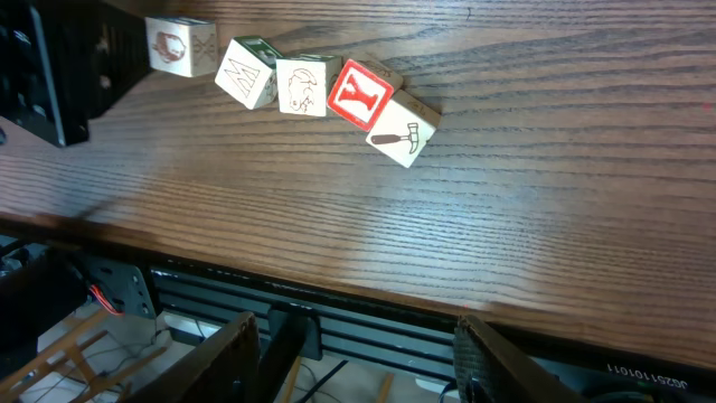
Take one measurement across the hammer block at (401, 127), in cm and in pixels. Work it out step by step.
Physical span ≈ 3.0 cm
Opposite edges: (381, 114), (426, 143)
Span in pixels = √((426 − 381)² + (143 − 114)²) = 54 px
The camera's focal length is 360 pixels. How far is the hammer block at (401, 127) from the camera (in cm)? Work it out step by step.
Depth = focal length × physical span / span in pixels = 360 × 3.0 / 54 = 20.0 cm
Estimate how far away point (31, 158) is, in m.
0.35
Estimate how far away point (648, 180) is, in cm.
20.2
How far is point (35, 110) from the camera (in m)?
0.17
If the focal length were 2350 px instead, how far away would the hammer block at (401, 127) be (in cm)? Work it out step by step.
Depth = focal length × physical span / span in pixels = 2350 × 3.0 / 54 = 130.6 cm
